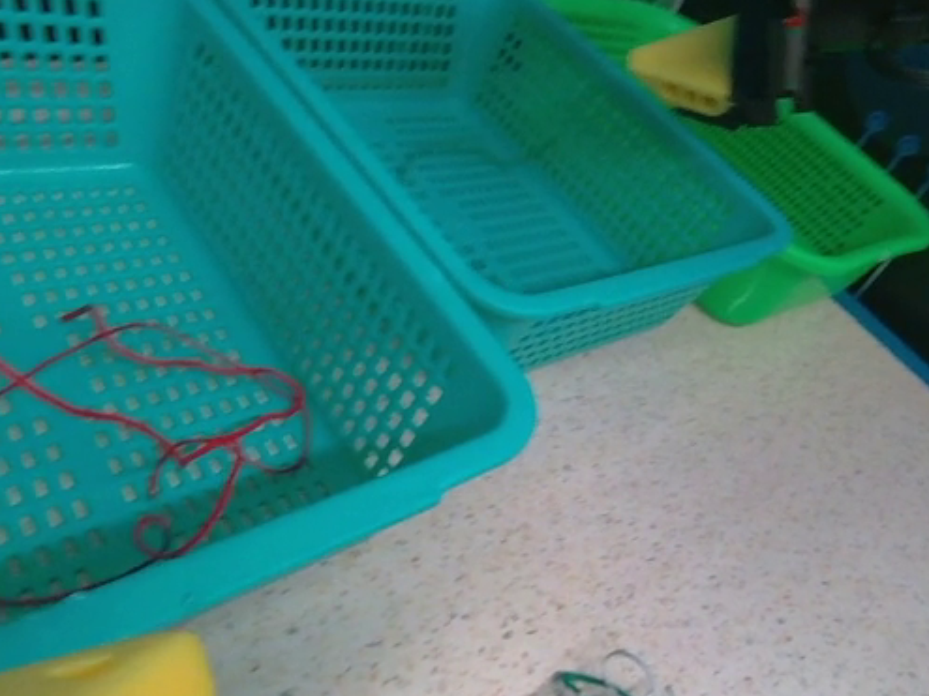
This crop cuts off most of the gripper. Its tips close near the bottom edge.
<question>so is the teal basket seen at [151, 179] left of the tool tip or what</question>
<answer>yes</answer>
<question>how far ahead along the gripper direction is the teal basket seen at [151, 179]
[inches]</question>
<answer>14.3in</answer>
